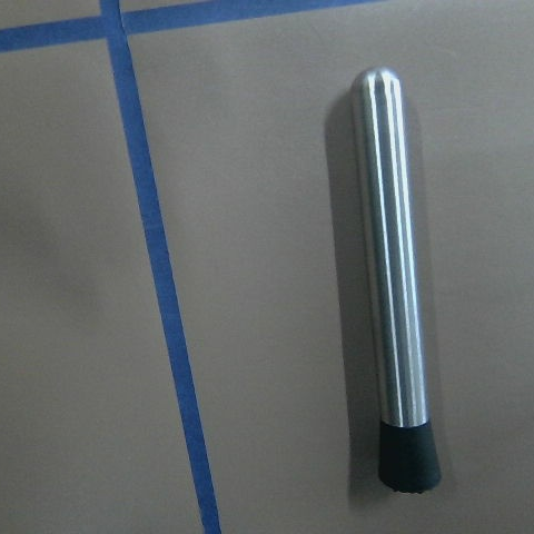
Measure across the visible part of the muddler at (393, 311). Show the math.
True size ~ 20.8 cm
Edge pixels: (370, 70), (411, 492)
Size in the image = sqrt((411 - 370)**2 + (492 - 70)**2) = 424 px
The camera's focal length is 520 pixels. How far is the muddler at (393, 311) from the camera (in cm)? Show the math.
Distance from the camera = focal length * true size / size in the image = 520 * 20.8 / 424 = 25.5 cm
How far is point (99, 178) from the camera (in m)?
0.246
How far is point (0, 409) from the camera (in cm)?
26.2
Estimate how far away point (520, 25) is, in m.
0.251
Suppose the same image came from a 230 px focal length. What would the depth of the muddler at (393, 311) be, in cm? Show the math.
Distance from the camera = focal length * true size / size in the image = 230 * 20.8 / 424 = 11.3 cm
